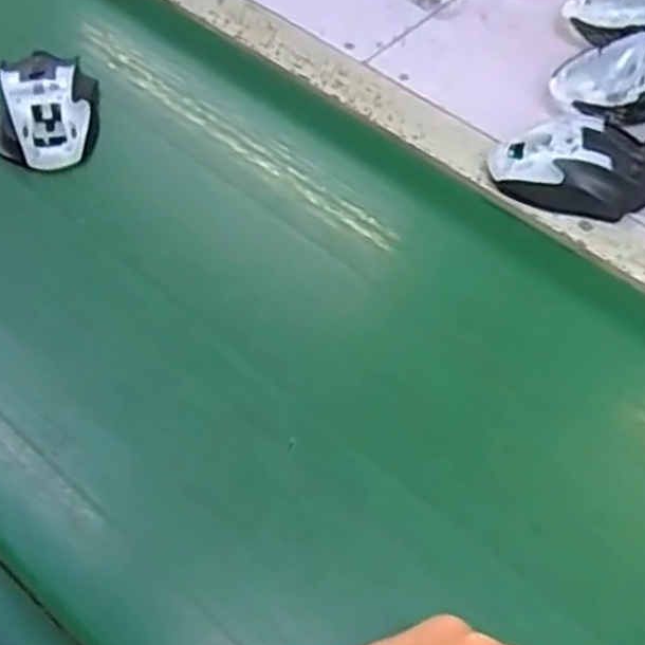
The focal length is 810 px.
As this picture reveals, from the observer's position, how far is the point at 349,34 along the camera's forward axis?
70.1 cm

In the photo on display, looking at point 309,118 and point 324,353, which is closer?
point 324,353

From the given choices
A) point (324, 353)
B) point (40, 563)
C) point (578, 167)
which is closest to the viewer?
point (40, 563)

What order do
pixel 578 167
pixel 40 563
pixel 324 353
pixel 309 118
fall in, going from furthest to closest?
1. pixel 309 118
2. pixel 578 167
3. pixel 324 353
4. pixel 40 563

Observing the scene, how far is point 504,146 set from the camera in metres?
0.607

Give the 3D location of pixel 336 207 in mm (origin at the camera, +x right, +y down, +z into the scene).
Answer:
(9, -80, 578)

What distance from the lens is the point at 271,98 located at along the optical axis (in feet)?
2.119

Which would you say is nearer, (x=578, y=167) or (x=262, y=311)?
(x=262, y=311)

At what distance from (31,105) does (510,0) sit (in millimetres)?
430

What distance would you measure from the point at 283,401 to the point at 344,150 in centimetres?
22.7

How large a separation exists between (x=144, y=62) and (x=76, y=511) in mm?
381

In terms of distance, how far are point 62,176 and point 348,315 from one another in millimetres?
230

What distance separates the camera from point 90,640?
0.415 m

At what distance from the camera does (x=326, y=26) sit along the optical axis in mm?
706

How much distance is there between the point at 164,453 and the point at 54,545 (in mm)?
76

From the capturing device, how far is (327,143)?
0.620 m

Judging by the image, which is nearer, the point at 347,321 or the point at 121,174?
the point at 347,321

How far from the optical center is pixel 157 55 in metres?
0.661

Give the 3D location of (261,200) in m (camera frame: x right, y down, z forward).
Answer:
(-0.044, -0.085, 0.571)

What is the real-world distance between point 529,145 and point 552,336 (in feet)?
0.459

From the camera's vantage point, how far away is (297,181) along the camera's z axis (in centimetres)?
59.0

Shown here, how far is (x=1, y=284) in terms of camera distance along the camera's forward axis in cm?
50.9

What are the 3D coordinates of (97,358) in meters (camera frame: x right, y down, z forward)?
(-0.137, 0.023, 0.488)
